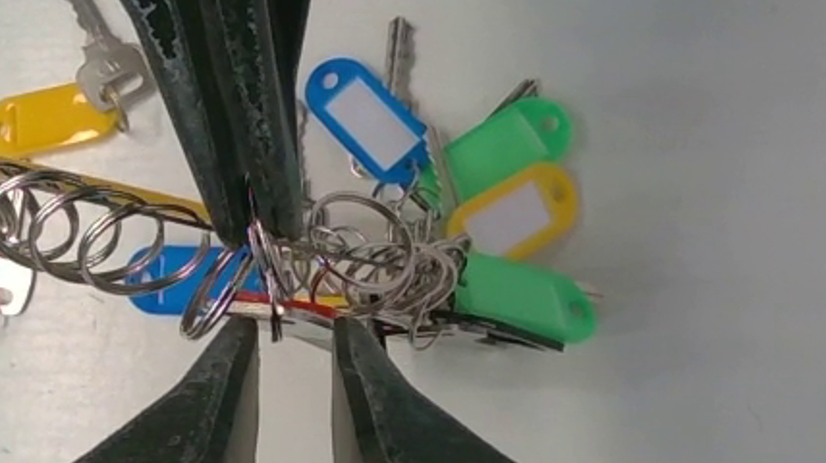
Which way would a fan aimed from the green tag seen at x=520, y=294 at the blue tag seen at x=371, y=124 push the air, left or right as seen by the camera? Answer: left
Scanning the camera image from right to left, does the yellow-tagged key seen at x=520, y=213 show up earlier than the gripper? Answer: yes
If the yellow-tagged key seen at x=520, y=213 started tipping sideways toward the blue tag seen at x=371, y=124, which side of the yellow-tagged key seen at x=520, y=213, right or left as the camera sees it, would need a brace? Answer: left
